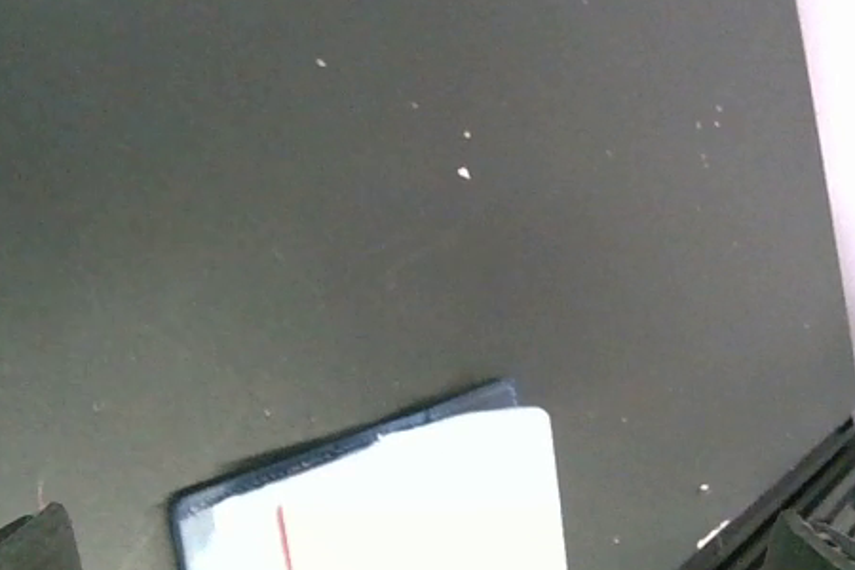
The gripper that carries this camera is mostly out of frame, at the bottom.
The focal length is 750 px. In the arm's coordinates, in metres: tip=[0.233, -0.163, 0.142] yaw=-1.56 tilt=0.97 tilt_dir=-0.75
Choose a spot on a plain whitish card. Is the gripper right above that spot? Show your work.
Plain whitish card: at (426, 540)
Where the gripper would land: (53, 500)
Offset right in the image ≈ 0.124 m
Offset up in the image ≈ -0.017 m
Image right, in the arm's axes = (cos(yaw), sin(yaw)) = (cos(-1.56), sin(-1.56)) = (0.011, -1.000)
Image up, in the arm's axes = (-sin(yaw), cos(yaw)) = (1.000, 0.011)
Move = offset right × image right + offset up × image up = 0.124 × (0.011, -1.000) + (-0.017) × (1.000, 0.011) = (-0.016, -0.124) m
New position = tip + move = (0.233, -0.163) + (-0.016, -0.124) = (0.217, -0.287) m
Length of the move = √((-0.016)² + (-0.124)²) = 0.125 m
Lined up (within 0.02 m)? 0.125 ≥ 0.02, so no
